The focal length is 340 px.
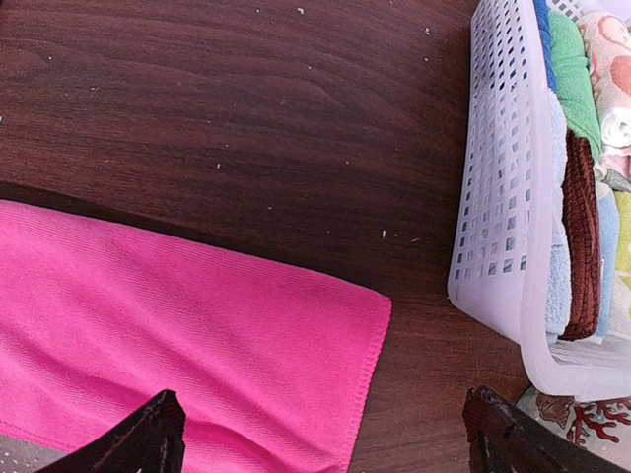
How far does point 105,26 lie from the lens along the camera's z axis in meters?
0.164

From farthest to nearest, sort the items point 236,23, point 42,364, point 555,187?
point 236,23
point 555,187
point 42,364

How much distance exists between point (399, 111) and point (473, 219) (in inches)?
3.59

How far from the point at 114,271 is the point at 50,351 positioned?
0.064 meters

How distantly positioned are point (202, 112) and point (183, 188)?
0.047 metres

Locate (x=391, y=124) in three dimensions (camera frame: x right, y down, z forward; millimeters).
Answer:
(49, -75, 217)

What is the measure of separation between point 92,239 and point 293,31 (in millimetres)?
185

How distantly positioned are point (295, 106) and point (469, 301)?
15.5cm

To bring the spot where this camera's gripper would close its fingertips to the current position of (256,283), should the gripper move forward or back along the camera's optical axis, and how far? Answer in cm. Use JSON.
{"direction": "forward", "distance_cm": 7.6}

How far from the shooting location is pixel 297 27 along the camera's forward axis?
205 mm

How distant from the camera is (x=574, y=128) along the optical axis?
0.189 meters

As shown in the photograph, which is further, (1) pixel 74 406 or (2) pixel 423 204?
(2) pixel 423 204

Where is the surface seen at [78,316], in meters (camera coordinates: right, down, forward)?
(-0.126, 0.043, 0.140)

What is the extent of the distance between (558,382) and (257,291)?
150mm

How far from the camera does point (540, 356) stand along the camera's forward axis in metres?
0.102

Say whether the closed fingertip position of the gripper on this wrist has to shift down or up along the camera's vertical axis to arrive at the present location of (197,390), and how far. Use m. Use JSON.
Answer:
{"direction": "down", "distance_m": 0.026}

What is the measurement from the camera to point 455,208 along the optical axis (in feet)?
0.735

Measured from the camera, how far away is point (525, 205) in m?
0.132

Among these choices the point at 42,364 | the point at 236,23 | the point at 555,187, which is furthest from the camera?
the point at 236,23

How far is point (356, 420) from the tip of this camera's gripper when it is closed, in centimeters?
10.2

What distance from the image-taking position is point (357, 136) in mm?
207

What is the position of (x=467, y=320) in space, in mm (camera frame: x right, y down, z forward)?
(105, 61, 218)

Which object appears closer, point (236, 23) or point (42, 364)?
point (42, 364)

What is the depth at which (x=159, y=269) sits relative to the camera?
0.505ft

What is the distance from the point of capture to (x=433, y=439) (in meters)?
0.199

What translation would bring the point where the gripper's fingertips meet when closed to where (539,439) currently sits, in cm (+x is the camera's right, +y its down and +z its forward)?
(4.9, -0.7, -3.6)

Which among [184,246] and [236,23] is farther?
[236,23]
